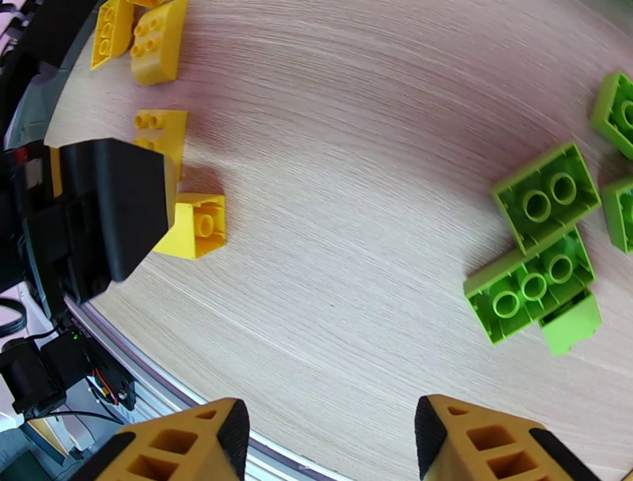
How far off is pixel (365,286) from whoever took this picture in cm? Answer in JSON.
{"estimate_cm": 18}
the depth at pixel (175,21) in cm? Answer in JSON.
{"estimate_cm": 16}
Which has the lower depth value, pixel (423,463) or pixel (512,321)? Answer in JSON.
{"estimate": "pixel (423,463)"}
